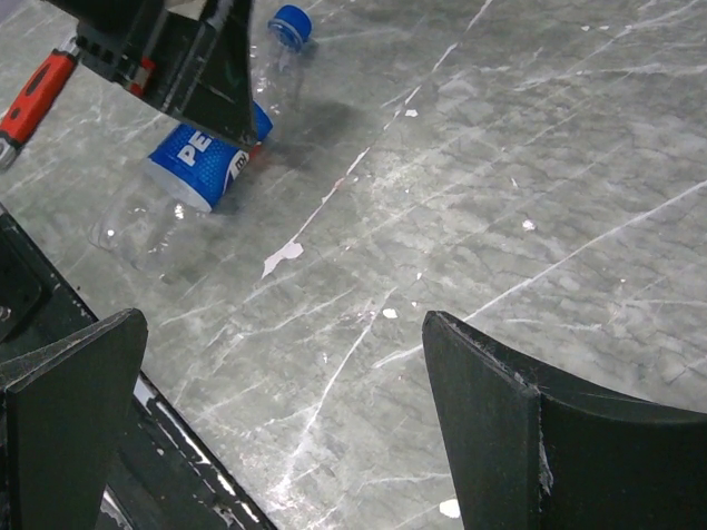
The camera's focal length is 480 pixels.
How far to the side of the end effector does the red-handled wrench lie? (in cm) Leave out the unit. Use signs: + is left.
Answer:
25.9
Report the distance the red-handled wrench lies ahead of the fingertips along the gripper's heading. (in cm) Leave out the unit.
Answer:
32.7
